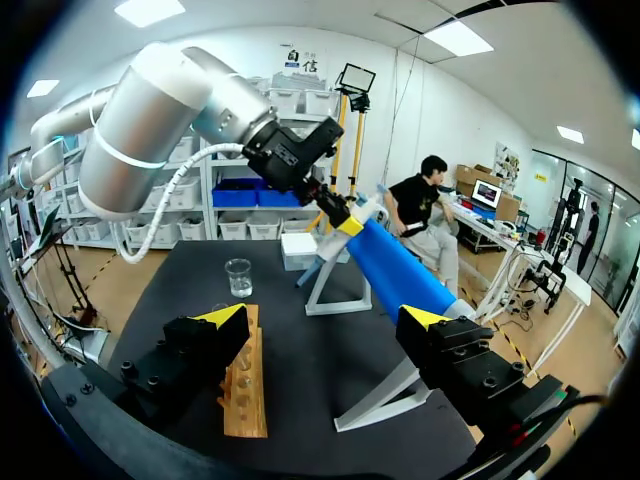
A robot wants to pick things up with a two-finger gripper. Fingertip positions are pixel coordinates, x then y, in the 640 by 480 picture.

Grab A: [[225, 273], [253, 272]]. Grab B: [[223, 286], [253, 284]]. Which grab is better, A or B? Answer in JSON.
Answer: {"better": "A", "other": "slips"}

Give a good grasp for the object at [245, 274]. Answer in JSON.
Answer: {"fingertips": [[223, 277], [255, 273]]}

